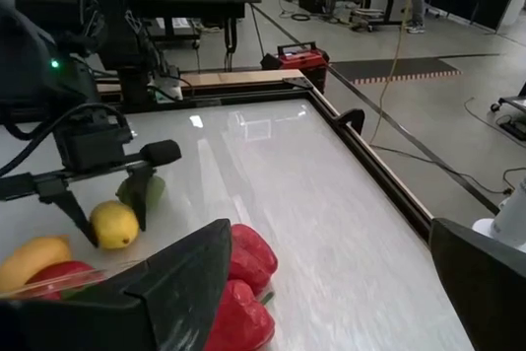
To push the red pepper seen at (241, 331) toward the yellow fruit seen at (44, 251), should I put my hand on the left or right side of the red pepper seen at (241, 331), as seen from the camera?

right

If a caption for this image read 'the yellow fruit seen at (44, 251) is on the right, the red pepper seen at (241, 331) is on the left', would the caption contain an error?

yes

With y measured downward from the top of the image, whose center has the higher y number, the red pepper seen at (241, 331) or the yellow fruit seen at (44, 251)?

the red pepper

